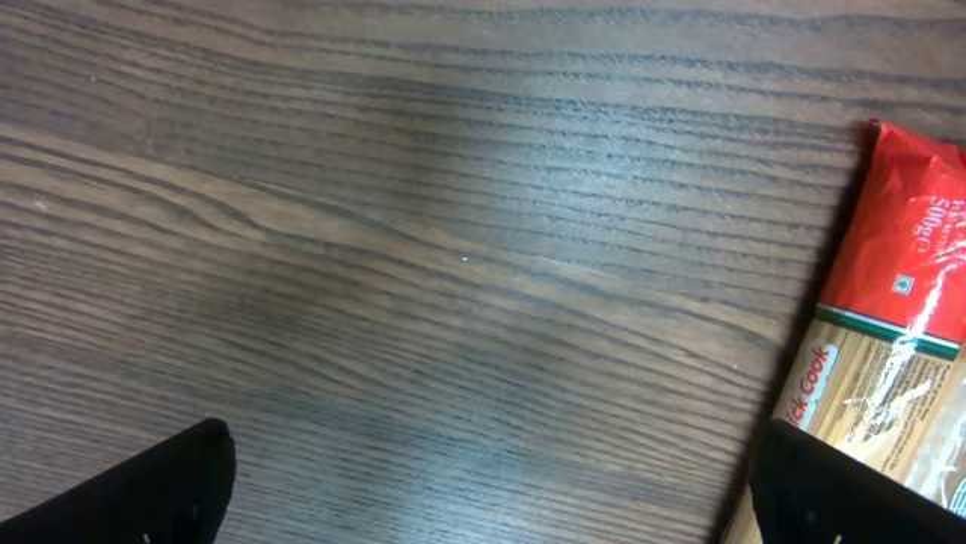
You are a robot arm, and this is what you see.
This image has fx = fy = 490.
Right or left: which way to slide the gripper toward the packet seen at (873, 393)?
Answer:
Right.
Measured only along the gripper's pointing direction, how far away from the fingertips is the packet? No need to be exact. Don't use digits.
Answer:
Sixty-one millimetres.
